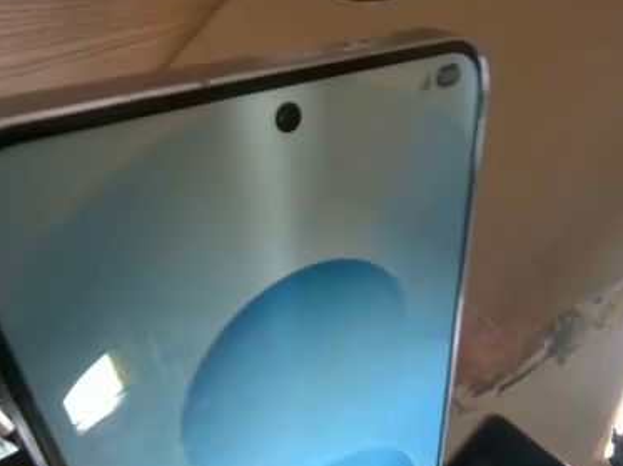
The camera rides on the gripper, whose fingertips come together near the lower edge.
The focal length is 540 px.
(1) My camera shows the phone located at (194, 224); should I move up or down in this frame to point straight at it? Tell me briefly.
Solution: Should be up.
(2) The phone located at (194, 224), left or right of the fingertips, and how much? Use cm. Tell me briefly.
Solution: Best guess: 1.9 cm left.
